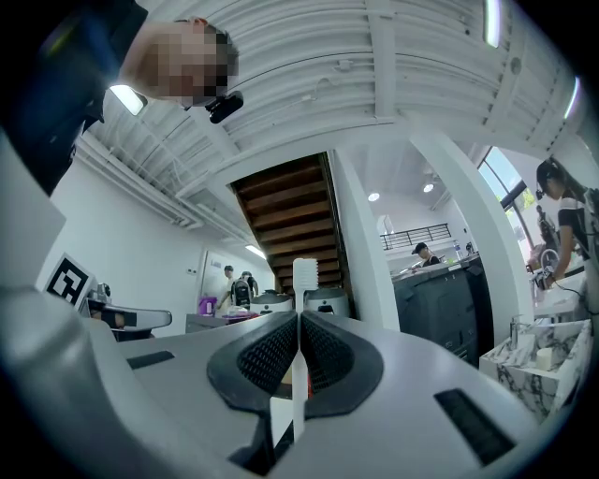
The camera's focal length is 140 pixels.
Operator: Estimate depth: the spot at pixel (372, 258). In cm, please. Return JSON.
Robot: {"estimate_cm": 78.8}
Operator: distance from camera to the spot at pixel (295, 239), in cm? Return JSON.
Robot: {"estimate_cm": 220.2}
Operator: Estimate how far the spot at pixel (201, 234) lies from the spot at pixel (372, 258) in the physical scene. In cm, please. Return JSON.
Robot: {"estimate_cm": 297.5}
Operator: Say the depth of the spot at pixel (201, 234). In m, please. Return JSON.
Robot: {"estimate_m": 2.500}
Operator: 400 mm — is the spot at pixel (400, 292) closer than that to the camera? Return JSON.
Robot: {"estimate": false}
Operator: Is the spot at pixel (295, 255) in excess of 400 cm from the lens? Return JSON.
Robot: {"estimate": false}
